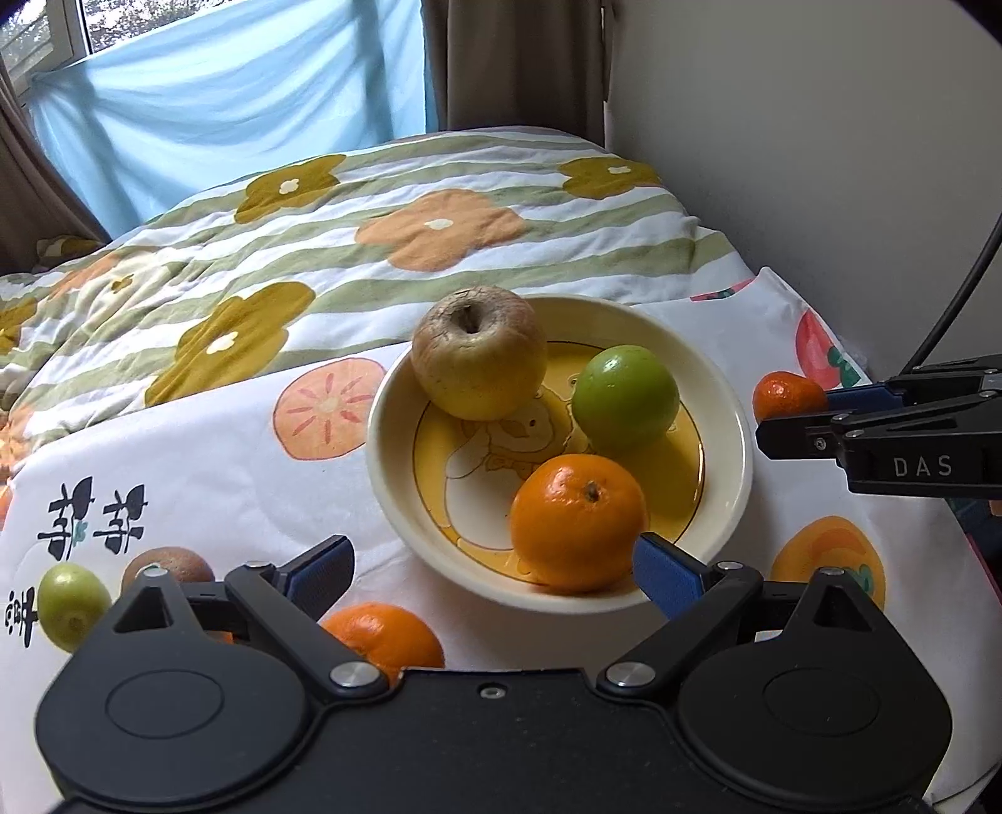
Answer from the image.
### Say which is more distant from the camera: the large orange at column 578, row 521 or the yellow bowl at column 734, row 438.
That would be the yellow bowl.

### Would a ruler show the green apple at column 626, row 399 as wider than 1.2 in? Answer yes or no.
yes

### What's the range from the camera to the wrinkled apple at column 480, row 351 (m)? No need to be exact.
Depth: 0.22 m.

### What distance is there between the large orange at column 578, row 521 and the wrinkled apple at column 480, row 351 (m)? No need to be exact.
Estimated: 0.09 m.

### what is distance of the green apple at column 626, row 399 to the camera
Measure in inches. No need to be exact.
The depth is 9 in.

